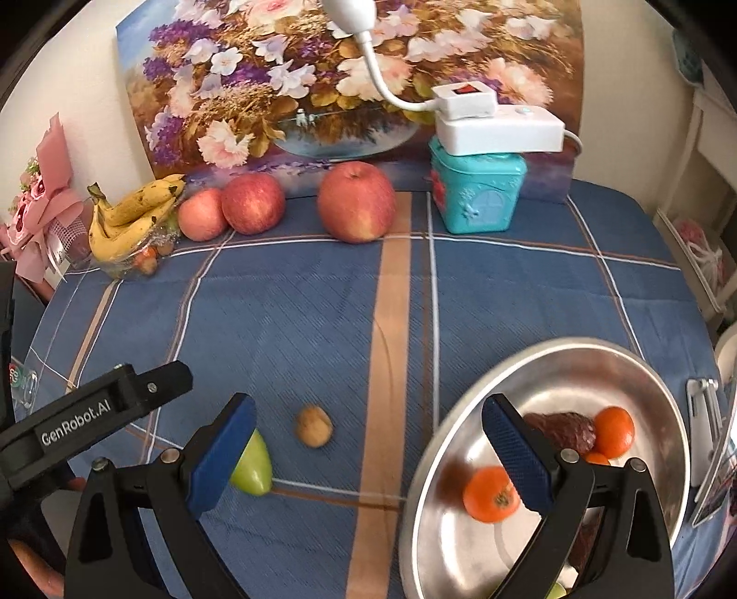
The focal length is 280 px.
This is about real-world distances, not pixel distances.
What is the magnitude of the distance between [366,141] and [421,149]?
62 mm

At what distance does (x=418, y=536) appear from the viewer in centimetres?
11.2

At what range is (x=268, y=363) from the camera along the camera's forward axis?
0.208m

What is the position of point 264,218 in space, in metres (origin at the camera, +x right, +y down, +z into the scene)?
(-0.112, -0.108, 0.282)

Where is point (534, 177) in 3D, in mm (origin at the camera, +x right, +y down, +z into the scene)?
(198, -165, 263)

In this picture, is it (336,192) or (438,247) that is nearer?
(336,192)

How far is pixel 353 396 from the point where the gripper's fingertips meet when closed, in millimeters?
61

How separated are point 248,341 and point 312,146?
228mm

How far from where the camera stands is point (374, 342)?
0.204m

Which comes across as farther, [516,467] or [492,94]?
[492,94]

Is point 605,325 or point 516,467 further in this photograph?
point 605,325

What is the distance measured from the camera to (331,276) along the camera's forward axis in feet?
0.802

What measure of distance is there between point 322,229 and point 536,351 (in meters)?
0.233

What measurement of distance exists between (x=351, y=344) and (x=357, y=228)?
0.349 ft

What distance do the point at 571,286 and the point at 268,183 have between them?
0.326m

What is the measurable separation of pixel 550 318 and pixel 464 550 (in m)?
0.184

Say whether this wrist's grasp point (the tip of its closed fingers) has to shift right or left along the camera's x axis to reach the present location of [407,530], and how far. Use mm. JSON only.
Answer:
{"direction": "right", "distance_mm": 20}

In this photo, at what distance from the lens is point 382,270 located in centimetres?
24.1

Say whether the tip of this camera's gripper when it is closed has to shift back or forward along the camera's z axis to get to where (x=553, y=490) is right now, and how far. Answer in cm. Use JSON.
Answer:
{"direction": "back", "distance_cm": 7.4}

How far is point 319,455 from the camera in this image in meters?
0.169

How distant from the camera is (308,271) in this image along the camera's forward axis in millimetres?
252

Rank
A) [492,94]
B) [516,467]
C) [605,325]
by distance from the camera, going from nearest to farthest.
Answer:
[516,467], [492,94], [605,325]

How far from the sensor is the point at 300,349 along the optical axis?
0.689 ft

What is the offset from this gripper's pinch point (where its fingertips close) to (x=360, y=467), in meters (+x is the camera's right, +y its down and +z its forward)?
(-0.005, 0.060, 0.033)

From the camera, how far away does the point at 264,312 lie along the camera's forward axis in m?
0.234

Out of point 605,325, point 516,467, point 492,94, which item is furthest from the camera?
point 605,325

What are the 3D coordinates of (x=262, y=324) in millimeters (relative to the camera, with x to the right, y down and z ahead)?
(-88, 7, 227)
